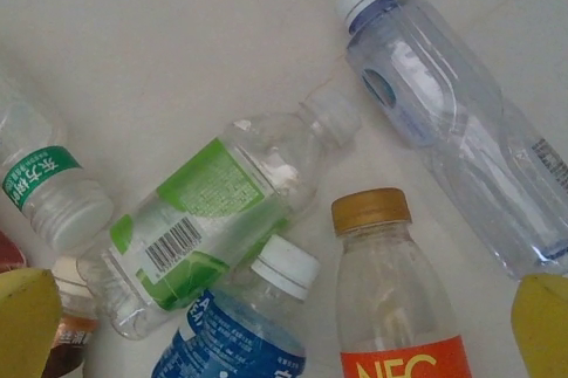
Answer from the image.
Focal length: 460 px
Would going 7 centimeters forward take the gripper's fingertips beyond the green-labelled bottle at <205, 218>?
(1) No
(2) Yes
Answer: 1
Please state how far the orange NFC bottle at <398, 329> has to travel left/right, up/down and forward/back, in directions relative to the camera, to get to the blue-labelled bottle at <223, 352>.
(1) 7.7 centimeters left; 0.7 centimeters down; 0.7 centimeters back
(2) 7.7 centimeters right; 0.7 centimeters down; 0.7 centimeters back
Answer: 1
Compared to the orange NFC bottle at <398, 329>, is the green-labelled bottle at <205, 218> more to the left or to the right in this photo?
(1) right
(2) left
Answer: 2
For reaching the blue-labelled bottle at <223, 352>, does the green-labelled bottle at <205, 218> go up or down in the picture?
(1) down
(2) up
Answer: 1
